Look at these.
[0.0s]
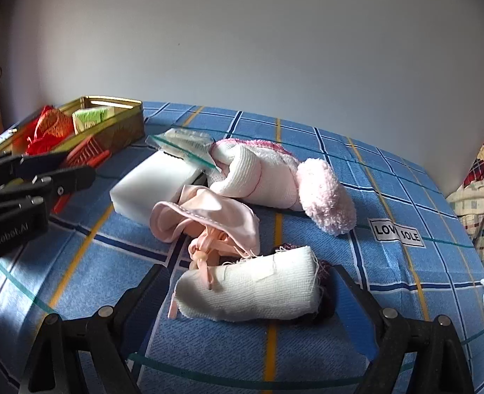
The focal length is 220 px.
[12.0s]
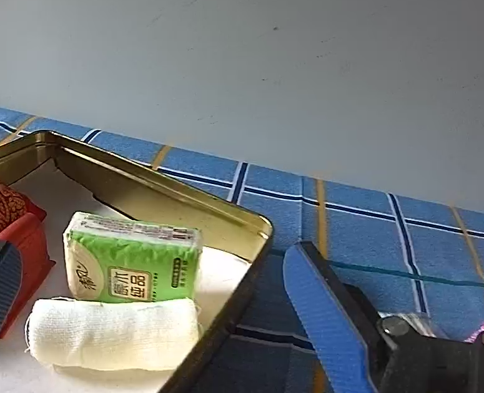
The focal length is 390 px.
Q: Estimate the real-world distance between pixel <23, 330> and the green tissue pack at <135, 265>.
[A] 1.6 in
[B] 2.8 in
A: B
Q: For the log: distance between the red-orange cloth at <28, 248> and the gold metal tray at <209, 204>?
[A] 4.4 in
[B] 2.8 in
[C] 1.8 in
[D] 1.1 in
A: A
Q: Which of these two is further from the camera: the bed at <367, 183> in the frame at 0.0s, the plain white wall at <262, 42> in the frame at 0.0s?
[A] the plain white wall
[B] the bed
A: A
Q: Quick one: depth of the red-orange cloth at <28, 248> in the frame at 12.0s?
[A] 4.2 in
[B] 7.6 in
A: B
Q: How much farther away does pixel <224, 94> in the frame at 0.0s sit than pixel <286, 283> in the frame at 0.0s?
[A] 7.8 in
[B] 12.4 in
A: B
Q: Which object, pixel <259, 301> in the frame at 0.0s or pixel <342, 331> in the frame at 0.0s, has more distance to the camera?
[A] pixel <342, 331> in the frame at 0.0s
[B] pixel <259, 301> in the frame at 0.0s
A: A
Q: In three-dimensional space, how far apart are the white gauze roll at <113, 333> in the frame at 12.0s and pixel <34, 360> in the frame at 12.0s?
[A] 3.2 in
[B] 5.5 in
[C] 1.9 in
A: C
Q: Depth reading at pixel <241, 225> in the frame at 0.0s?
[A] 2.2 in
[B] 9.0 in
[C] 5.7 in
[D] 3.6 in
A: C
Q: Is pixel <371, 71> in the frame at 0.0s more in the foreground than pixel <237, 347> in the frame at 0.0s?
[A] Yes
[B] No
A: B
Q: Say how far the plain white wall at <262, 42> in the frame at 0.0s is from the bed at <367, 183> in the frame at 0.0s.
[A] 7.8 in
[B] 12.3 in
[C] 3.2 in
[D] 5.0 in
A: B
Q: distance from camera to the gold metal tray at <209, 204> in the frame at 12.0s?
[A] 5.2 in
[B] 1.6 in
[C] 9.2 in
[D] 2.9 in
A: C
